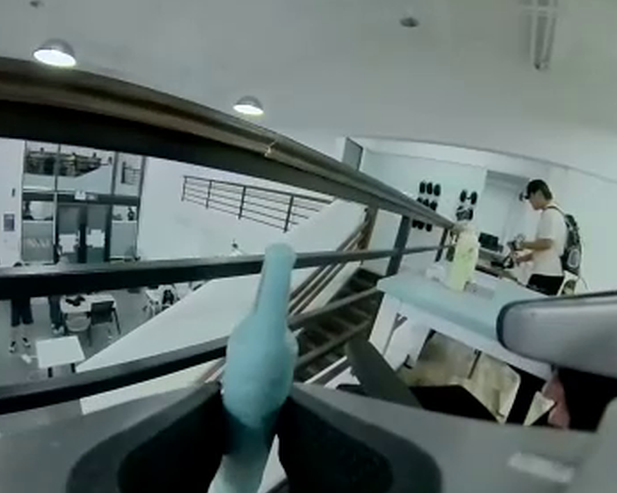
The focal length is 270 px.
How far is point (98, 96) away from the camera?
0.661 ft

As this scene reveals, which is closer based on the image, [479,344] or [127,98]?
[127,98]

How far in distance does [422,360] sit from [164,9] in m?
4.88

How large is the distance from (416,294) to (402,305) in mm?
52

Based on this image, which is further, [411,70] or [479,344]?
[411,70]

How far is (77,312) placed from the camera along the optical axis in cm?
367.6

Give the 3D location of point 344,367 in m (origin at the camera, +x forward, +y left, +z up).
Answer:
(1.204, -0.179, -0.555)

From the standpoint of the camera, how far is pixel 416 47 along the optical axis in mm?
2725

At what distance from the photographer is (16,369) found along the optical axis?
2.36 meters

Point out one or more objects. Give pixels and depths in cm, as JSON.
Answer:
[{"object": "teal broom handle", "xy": [260, 344], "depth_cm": 7.8}]

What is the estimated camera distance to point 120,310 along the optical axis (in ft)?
15.27

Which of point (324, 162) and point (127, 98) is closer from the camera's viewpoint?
point (127, 98)

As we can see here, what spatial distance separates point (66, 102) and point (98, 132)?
4.7 cm

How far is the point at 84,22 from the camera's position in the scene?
2223mm

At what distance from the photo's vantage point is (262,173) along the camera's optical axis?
440 millimetres

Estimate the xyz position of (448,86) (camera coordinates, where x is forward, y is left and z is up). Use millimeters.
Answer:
(2984, -1782, 1914)

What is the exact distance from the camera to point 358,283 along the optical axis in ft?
14.85

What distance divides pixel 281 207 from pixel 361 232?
1922mm
